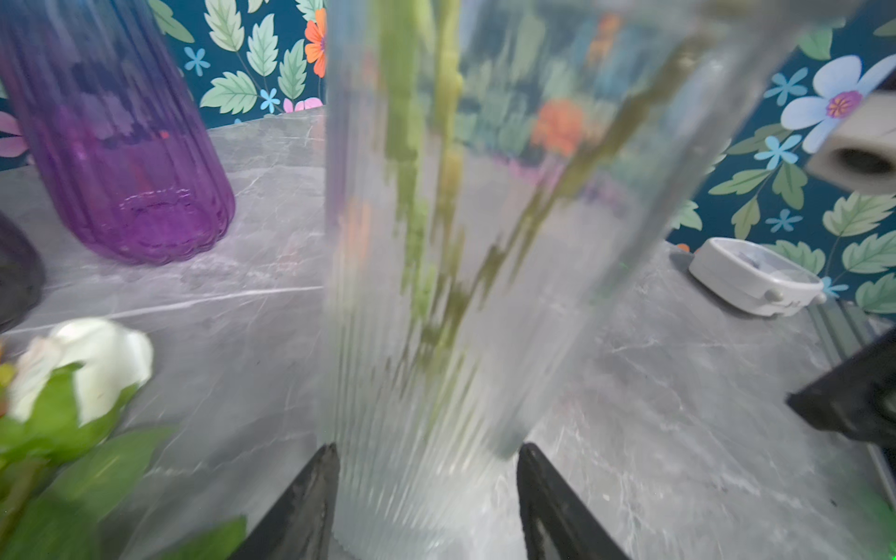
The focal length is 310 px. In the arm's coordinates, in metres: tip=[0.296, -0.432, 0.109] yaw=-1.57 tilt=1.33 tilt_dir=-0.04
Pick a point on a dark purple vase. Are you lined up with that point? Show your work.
Dark purple vase: at (126, 158)
Spot straight below the gripper: (395, 546)
Error right in the image ~ -0.191 m
Error up in the image ~ 0.160 m
Image right, in the arm's axes = (cos(yaw), sin(yaw)) = (cos(-1.57), sin(-1.57)) = (0.001, -1.000)
Image up, in the arm's axes = (-sin(yaw), cos(yaw)) = (1.000, 0.001)
Move = error right * image right + error up * image up = -0.191 * (0.001, -1.000) + 0.160 * (1.000, 0.001) = (0.160, 0.191) m
New position = tip + move = (0.296, -0.432) + (0.160, 0.191) = (0.456, -0.241) m
Distance to move = sqrt(0.160**2 + 0.191**2) = 0.249 m
Lined up (within 0.02 m)? 0.249 >= 0.02, so no
